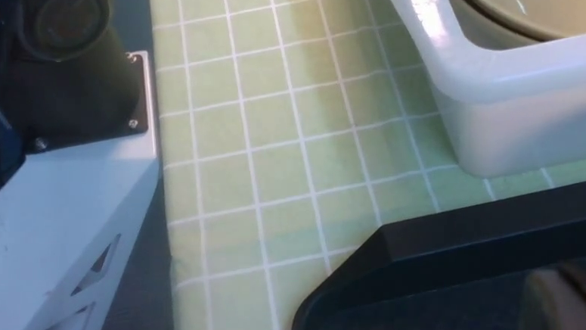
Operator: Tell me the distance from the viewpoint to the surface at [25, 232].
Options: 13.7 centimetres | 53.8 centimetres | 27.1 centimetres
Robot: 53.8 centimetres
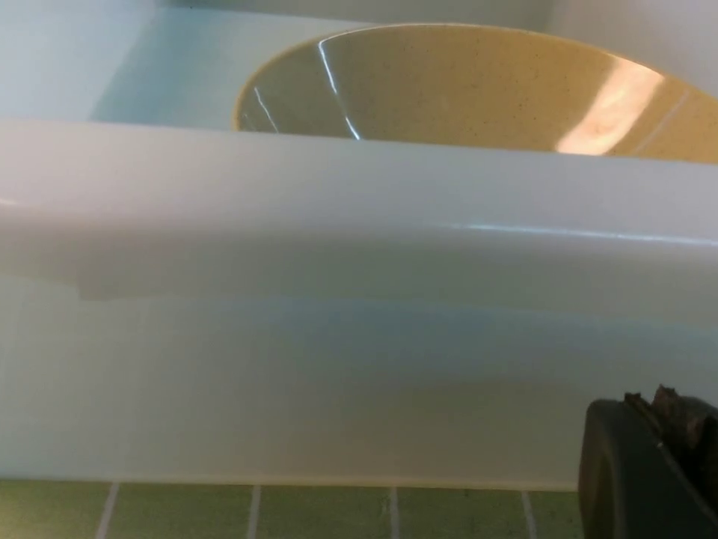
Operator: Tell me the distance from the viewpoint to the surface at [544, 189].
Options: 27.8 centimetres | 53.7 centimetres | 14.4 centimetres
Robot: 14.4 centimetres
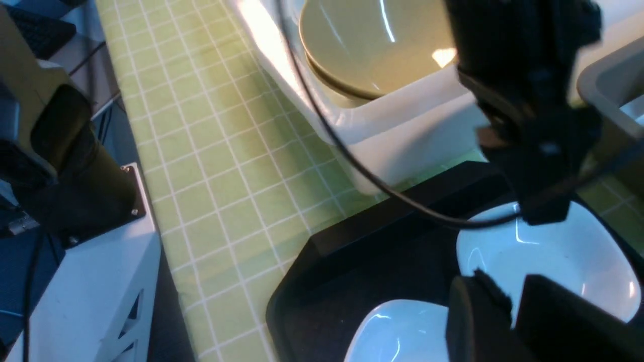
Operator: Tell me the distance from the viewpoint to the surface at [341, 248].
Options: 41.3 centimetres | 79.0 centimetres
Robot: 41.3 centimetres
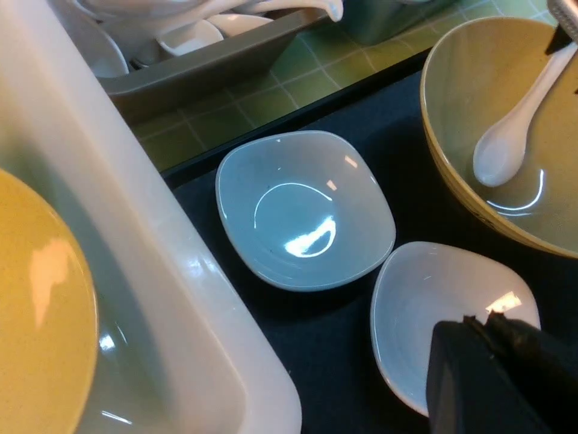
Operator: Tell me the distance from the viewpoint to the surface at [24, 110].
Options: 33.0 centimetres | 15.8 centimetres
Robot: 33.0 centimetres
